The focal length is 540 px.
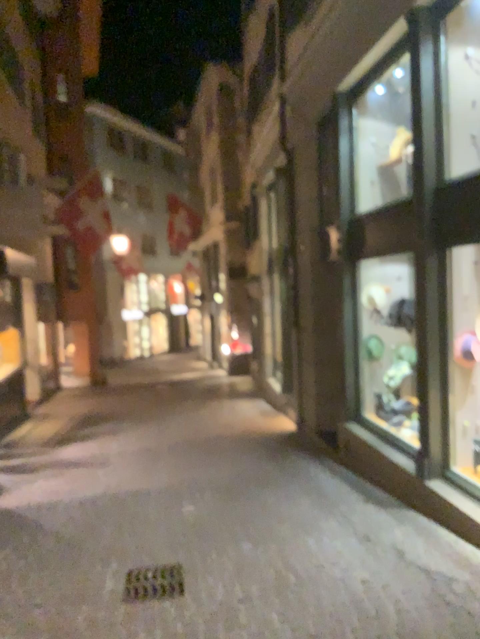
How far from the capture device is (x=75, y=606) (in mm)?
3240

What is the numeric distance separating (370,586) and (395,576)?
210mm

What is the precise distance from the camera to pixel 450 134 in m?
4.41

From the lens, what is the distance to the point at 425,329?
4.49 m

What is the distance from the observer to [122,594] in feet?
11.0

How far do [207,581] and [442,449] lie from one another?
224 centimetres

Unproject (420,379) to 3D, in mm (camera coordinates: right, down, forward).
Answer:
(1530, 566, 4594)

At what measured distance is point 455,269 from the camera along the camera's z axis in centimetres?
433

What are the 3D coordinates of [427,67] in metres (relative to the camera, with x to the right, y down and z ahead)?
(1.52, -1.98, 4.39)

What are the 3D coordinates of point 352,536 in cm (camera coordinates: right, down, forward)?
(84, 166, 401)

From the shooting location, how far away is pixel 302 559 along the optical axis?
368 cm

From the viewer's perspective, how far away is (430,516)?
4305 mm

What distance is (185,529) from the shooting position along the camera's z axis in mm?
4355

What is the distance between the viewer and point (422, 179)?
14.4 ft
